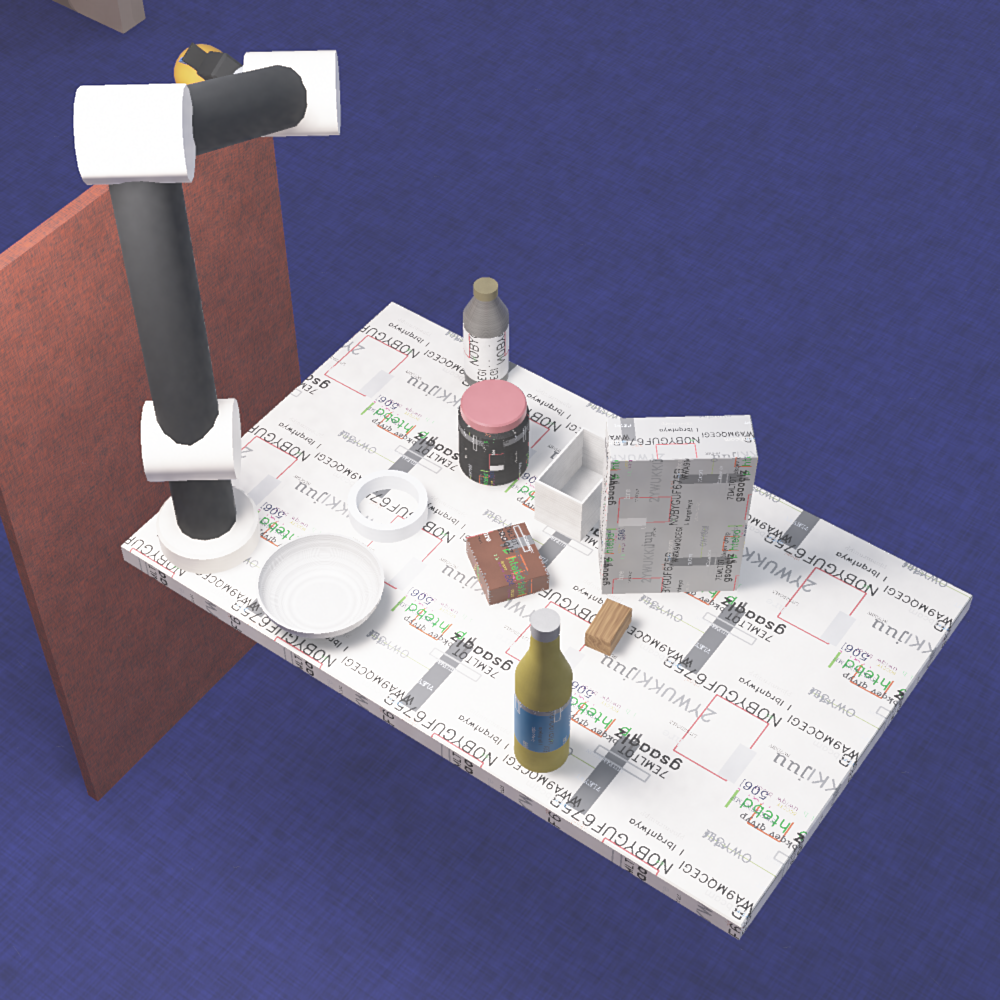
> What depth does the camera see the box at x=675, y=503 at, in cm? Tell me briefly.
Around 200 centimeters.
> Has the block at x=608, y=627 got more than 300 centimeters of space between it and the camera?
no
> what is distance between the spot at pixel x=380, y=487 and the spot at pixel x=110, y=225
I need it in cm. Tell me briefly.
Approximately 45 centimeters.
> distance camera the bowl at x=320, y=585
I need it in cm. Tell me briefly.
The depth is 213 centimeters.
> How far is the spot at pixel x=380, y=487 from where the picture was taken, in cm? Tell me briefly.
I'd say 223 centimeters.
